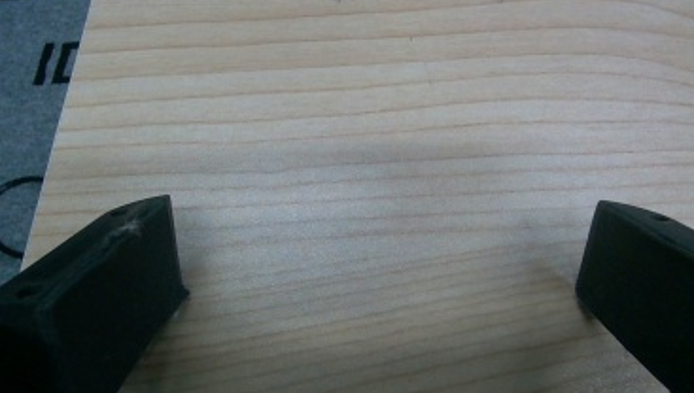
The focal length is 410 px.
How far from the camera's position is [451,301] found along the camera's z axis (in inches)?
3.83

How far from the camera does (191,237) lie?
0.104 m

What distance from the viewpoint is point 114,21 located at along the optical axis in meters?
0.135

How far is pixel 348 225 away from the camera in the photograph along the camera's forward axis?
105 mm

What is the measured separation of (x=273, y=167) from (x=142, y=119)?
42 mm

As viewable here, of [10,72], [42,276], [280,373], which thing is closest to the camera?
[42,276]

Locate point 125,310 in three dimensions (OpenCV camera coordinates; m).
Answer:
(-0.037, 0.019, 0.067)

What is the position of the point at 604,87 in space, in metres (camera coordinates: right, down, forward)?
(0.077, -0.033, 0.124)

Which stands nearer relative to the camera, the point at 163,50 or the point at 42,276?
the point at 42,276

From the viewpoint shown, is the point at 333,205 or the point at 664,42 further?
the point at 664,42

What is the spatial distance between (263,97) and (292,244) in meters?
0.047

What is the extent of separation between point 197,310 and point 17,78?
97.4 centimetres

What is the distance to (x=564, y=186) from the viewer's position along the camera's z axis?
0.110m

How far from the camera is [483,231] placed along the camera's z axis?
105mm

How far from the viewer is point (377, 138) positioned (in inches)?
4.57

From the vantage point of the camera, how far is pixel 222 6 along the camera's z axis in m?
0.138

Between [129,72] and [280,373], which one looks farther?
[129,72]

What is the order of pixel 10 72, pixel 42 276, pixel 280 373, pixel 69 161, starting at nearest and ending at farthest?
pixel 42 276 < pixel 280 373 < pixel 69 161 < pixel 10 72

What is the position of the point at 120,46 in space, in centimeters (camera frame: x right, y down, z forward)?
(-7.3, -4.8, 13.1)

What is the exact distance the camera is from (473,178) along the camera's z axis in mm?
111

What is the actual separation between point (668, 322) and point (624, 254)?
0.47 inches

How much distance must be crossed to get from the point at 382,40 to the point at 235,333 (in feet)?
0.319

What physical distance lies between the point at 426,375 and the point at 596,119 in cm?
8.7
